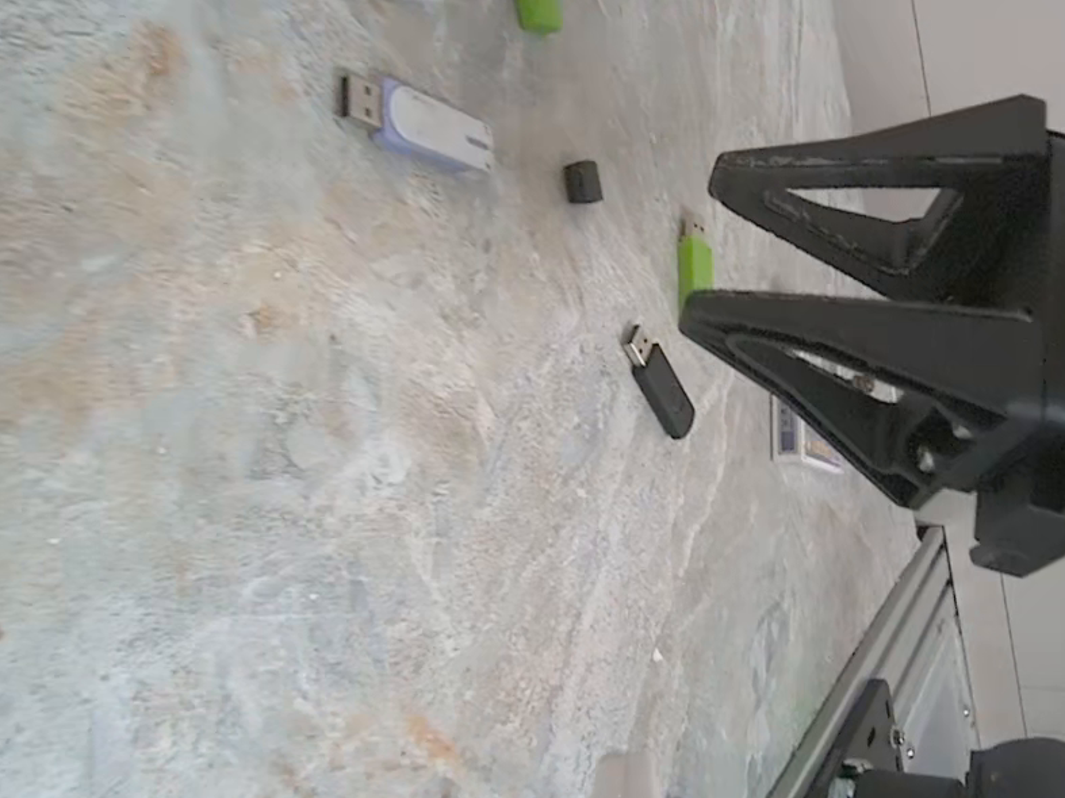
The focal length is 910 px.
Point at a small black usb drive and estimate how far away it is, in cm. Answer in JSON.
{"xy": [658, 382], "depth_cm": 37.6}
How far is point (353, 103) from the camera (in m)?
0.254
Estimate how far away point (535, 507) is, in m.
0.309
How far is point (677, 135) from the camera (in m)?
0.422
